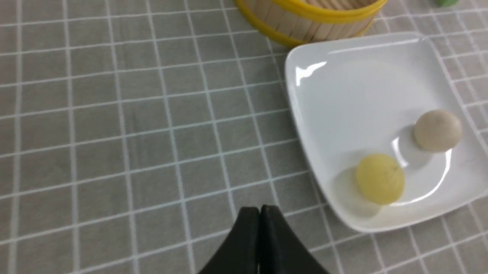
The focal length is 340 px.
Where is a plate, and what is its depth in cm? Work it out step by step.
Position in the image: (343, 76)
Edge pixels: (348, 38), (424, 220)
Span in the image = sqrt((424 - 348)**2 + (220 - 38)**2) = 197 px
Real span ~ 24.4 cm
Depth = focal length * real span / span in the image = 340 * 24.4 / 197 = 42.1 cm
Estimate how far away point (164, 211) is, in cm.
34.1
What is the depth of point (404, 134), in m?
0.434
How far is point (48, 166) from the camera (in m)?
0.336
